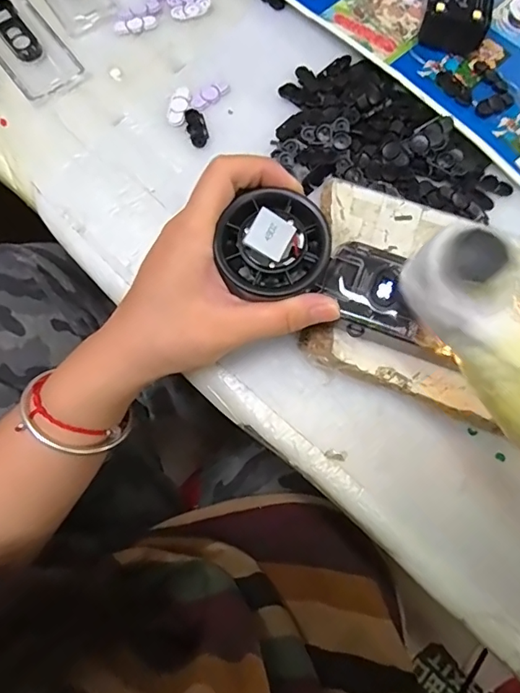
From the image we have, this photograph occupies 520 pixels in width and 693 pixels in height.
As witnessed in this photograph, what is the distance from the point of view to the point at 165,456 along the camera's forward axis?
3.572 ft

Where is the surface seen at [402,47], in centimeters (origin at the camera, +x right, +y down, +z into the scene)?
(9.9, -20.9, 32.8)

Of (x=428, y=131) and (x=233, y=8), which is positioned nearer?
(x=428, y=131)

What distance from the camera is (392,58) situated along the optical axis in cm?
32.4

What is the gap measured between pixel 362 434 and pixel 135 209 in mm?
199

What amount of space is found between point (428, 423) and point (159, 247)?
0.177 meters

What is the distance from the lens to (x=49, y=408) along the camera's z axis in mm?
269

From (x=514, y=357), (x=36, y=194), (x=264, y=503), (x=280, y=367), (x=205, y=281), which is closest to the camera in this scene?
(x=514, y=357)

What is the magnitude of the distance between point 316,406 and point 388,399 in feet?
0.139

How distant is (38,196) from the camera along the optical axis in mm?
323

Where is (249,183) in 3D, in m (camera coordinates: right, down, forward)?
(-0.005, -0.081, 0.242)

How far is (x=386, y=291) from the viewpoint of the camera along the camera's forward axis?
24.6 centimetres

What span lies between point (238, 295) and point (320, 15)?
23.6 cm

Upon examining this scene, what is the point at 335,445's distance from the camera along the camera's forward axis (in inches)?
10.88

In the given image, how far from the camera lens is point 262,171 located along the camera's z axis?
23.9 cm

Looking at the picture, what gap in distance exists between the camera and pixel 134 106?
13.29 inches

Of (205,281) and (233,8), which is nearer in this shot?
(205,281)

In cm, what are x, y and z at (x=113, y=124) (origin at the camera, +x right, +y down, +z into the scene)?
(-9.8, -15.0, 33.4)

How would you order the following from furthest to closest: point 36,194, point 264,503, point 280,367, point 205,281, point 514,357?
point 264,503, point 36,194, point 280,367, point 205,281, point 514,357

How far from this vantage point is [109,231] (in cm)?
31.3

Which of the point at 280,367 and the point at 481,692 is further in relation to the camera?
the point at 481,692

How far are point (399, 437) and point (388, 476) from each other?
0.022 meters

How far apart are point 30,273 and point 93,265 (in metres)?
0.154
